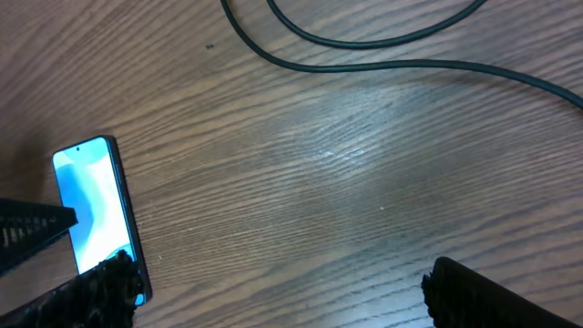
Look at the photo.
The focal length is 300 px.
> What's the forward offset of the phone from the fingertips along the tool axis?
16.2 centimeters
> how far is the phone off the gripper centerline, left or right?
Left: 18.1 centimeters
